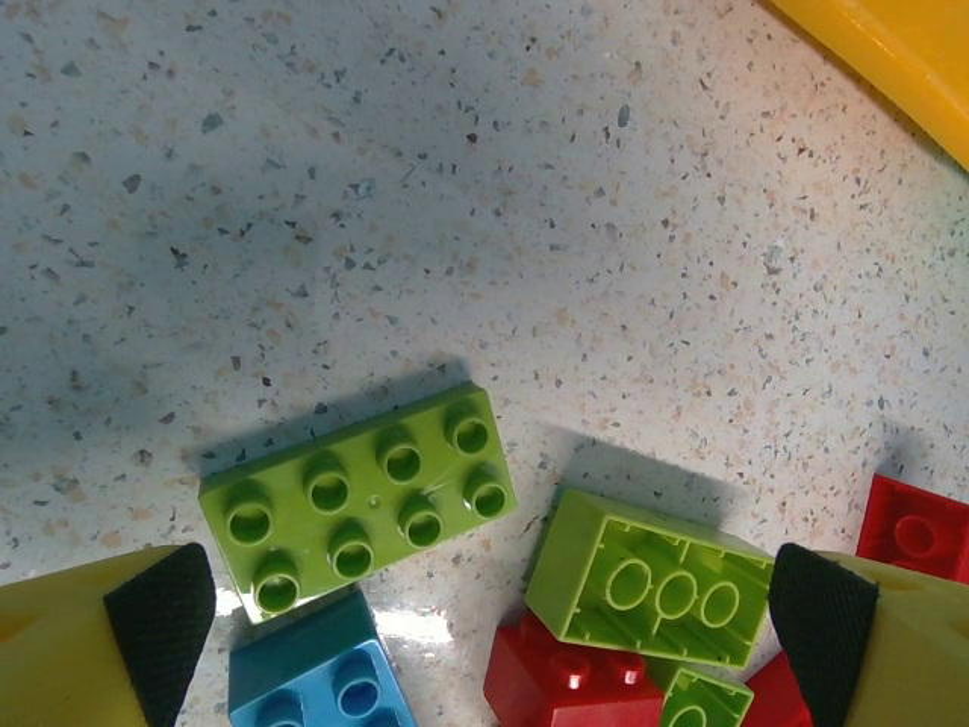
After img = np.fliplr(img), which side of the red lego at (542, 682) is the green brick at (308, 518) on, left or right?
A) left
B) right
B
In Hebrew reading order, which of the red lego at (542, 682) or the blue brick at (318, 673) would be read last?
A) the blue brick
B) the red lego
A
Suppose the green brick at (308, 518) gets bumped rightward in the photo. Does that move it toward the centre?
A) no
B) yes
B
